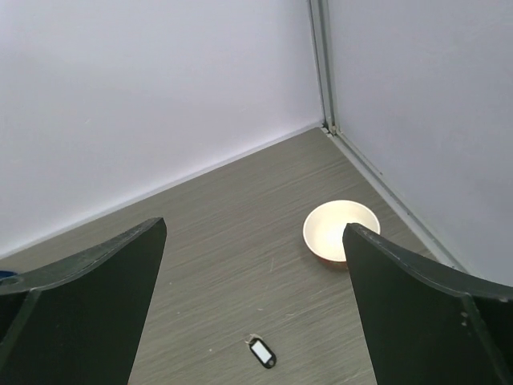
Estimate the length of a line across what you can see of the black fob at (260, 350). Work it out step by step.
True size ~ 5.0 cm
Edge pixels: (250, 338), (274, 366)
Size in pixels = sqrt((274 - 250)**2 + (366 - 338)**2) = 37 px
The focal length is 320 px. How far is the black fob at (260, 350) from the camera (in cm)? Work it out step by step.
Depth = focal length * true size / size in pixels = 320 * 5.0 / 37 = 43.2 cm
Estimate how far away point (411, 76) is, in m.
0.439
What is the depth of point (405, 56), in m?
0.434
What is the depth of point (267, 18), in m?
0.615
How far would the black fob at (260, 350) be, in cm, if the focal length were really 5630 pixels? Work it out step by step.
Depth = focal length * true size / size in pixels = 5630 * 5.0 / 37 = 760.8 cm
